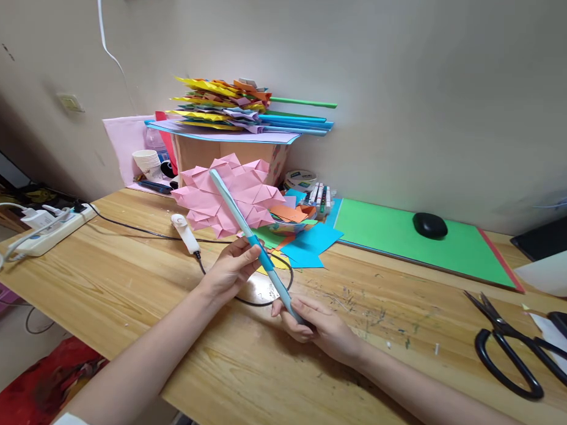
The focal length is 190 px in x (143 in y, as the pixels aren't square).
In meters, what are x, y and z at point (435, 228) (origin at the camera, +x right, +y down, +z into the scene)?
(0.328, 0.047, 0.525)

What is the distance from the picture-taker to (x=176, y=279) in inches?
12.28

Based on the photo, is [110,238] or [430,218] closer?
[110,238]

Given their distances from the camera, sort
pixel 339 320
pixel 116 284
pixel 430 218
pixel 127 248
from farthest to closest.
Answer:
1. pixel 430 218
2. pixel 127 248
3. pixel 116 284
4. pixel 339 320

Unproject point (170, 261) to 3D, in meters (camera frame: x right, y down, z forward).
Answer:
(-0.217, 0.128, 0.336)

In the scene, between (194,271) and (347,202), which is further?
(347,202)

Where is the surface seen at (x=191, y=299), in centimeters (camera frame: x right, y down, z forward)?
(-11.2, 14.2, 22.0)

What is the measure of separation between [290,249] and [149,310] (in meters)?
0.286

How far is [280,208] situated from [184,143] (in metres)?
0.298

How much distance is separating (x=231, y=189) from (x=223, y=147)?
0.410 metres

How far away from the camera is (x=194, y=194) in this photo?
234mm

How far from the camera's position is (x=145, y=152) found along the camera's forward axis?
498 mm

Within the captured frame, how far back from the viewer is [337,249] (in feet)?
1.468

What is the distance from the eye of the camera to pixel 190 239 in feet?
1.152

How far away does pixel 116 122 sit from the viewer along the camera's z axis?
404 millimetres

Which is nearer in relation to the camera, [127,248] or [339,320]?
[339,320]

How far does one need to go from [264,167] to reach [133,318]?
0.351 meters

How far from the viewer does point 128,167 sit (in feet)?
1.625

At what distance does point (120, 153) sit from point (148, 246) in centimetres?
37.5

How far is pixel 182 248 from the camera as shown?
0.369 m

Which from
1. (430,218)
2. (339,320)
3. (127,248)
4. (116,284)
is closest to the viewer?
(339,320)

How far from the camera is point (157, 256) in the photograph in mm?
338

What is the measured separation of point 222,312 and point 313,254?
0.221 metres
